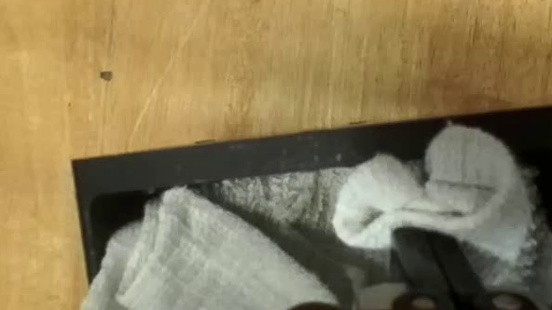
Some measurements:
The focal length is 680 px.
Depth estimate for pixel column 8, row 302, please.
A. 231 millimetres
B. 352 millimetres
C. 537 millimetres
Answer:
B
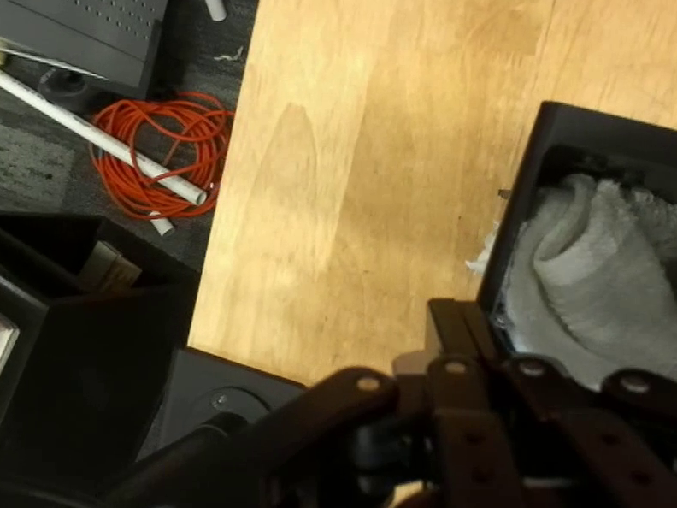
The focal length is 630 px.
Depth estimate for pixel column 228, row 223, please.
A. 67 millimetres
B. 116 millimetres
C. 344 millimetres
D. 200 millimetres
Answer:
C
